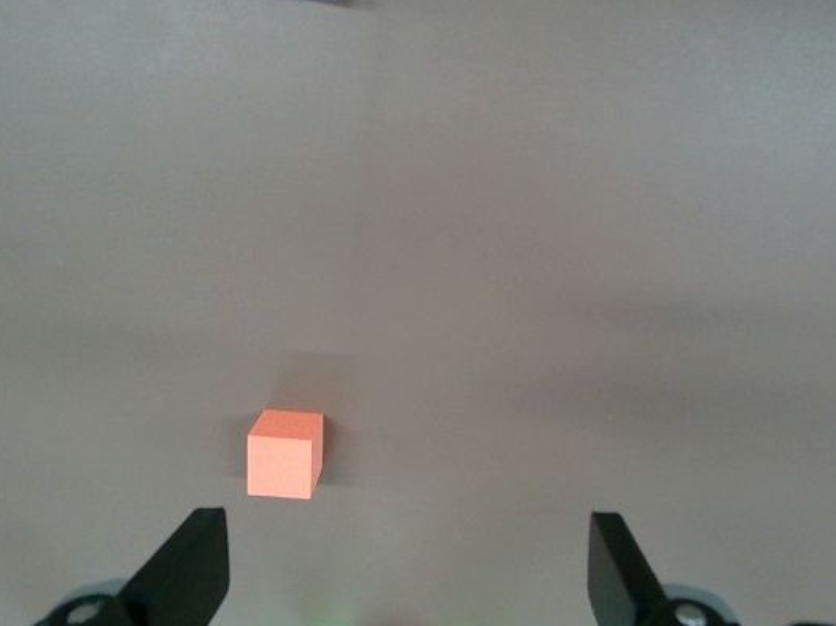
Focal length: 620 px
Point to an orange block, then give the depth in inches.
Answer: [285, 453], 22.5 in
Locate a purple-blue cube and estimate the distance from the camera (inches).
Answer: Not visible.
